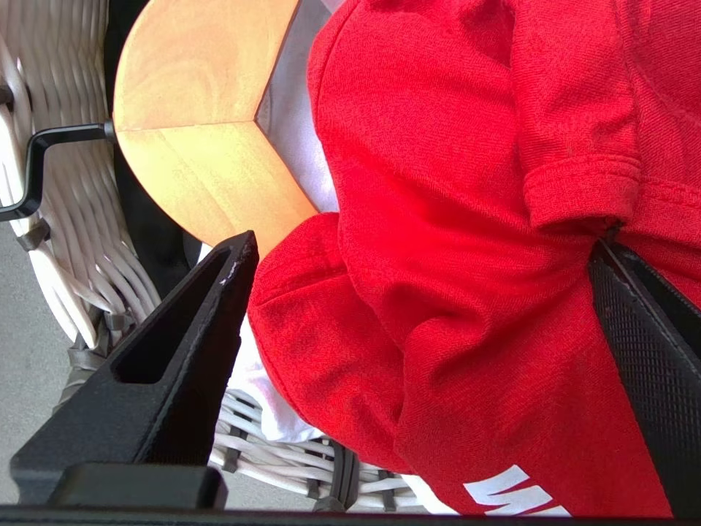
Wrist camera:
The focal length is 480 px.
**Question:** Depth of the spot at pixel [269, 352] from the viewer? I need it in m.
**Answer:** That's 0.157 m.

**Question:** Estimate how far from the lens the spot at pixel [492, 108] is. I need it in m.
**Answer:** It's 0.117 m away.

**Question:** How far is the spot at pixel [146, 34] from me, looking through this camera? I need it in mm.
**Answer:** Maybe 155 mm.

